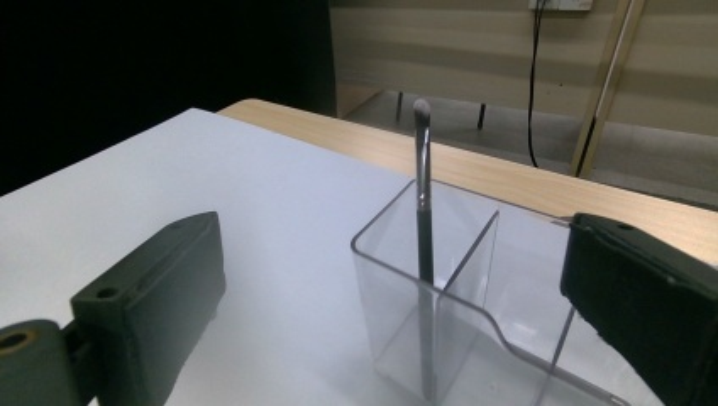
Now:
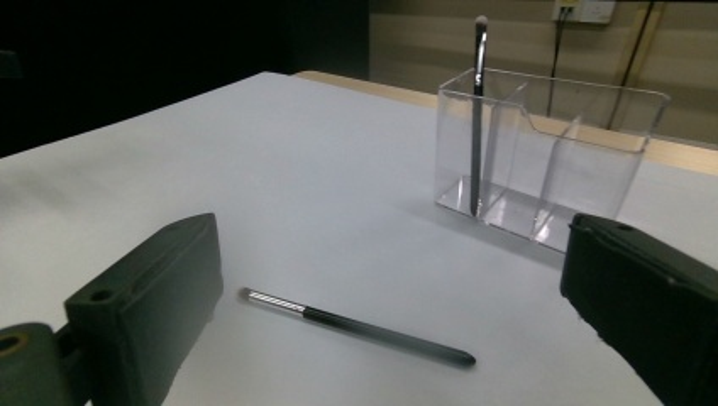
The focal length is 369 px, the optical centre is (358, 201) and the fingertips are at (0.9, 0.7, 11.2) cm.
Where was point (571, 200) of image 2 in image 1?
out of view
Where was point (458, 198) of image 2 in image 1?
[404, 375]
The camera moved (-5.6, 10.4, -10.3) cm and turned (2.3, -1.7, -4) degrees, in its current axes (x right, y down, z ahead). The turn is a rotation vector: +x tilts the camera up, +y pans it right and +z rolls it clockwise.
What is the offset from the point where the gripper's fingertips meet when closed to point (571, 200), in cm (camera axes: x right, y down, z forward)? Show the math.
In image 1: out of view, so can't triangulate
Estimated depth ~ 23.1 cm
Right of the camera = (x - centre x) * depth / focal length = (571 - 358) * 23.1 / 369 = 13.3 cm
Down from the camera = (y - centre y) * depth / focal length = (200 - 201) * 23.1 / 369 = -0.1 cm
Offset = (right, down, depth) - fingertips = (13.3, -0.1, 23.1) - (0.9, 0.7, 11.2) = (12.4, -0.8, 11.9) cm
Would closing now pinch that exact spot? no
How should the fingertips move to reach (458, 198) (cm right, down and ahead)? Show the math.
In image 1: (404, 375)
Lens distortion: small
Without the rotation = (404, 375) rotated by (-2.3, 1.7, 4) degrees = (403, 397)
Shift in y = 397 - 198 = 199 px
Pixels from centre = 397 - 201 = 196 px
Depth = (focal length * move down - pixels from centre * move ahead) / shift = (369 * 10.4 - 196 * (-10.3)) / 199 = (3837.6 - (-2018.8)) / 199 = 5856.4 / 199 = 29.4 cm
Right of the camera = (x - centre x) * depth / focal length = (458 - 358) * 29.4 / 369 = 8.0 cm
Down from the camera = (y - centre y) * depth / focal length = (198 - 201) * 29.4 / 369 = -0.2 cm
Offset = (right, down, depth) - fingertips = (8.0, -0.2, 29.4) - (0.9, 0.7, 11.2) = (7.1, -0.9, 18.2) cm
Would closing now pinch that exact spot? no
